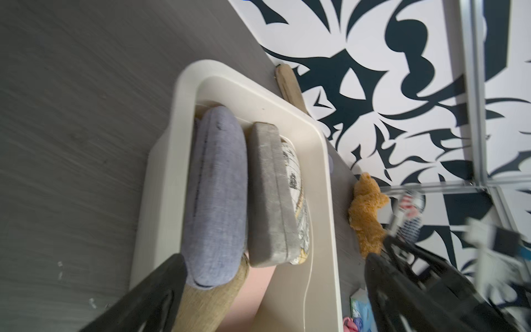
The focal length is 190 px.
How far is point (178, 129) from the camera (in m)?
0.128
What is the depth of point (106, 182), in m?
0.225
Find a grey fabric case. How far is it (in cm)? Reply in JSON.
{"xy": [273, 246], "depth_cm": 17.3}
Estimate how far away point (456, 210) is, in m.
0.742
